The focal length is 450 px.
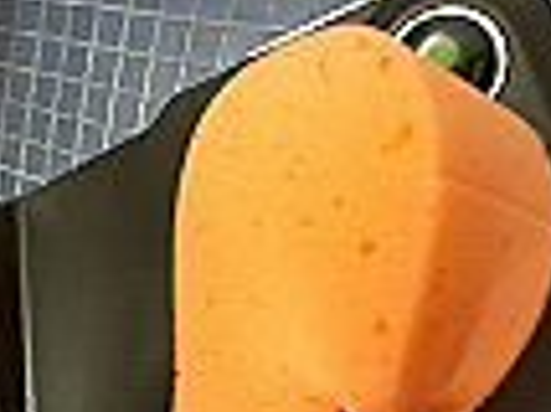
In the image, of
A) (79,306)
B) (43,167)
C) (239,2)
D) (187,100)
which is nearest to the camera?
(187,100)

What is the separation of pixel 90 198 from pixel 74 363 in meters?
0.127

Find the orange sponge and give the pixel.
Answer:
(321, 239)

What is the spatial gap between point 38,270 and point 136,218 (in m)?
0.110

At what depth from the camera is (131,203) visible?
1.115 ft

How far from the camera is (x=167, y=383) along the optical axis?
0.301 meters

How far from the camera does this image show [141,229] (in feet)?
1.083

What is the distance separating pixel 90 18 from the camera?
63.9 centimetres

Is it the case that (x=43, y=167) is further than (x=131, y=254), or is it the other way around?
(x=43, y=167)

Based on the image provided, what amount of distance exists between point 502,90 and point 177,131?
0.595 ft

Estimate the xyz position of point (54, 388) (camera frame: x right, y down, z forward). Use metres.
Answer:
(-0.169, 0.140, 0.344)

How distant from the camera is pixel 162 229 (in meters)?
0.320

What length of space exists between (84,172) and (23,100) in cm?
41.7

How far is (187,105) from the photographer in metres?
0.280

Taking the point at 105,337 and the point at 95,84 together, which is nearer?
the point at 105,337

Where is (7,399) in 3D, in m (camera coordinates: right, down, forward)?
(-0.202, 0.146, 0.342)

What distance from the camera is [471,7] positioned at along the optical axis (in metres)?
0.199

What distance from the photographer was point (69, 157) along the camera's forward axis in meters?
0.668
